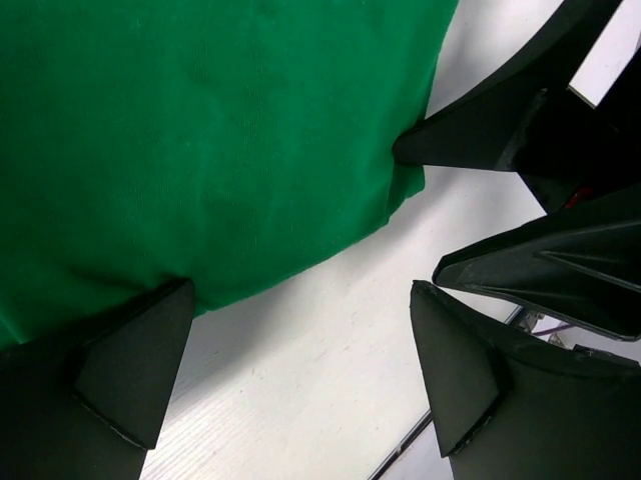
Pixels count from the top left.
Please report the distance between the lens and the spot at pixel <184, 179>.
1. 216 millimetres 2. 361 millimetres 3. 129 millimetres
3. 129 millimetres
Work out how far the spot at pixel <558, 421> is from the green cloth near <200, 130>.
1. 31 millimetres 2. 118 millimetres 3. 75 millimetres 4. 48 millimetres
2. 118 millimetres
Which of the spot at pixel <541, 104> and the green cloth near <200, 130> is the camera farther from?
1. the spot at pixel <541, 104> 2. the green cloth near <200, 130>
1. the spot at pixel <541, 104>
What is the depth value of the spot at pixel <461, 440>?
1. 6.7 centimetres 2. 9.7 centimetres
2. 9.7 centimetres
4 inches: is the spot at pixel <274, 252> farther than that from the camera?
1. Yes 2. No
1. Yes
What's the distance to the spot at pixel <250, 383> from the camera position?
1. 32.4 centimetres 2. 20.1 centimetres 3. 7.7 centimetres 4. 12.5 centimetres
2. 20.1 centimetres
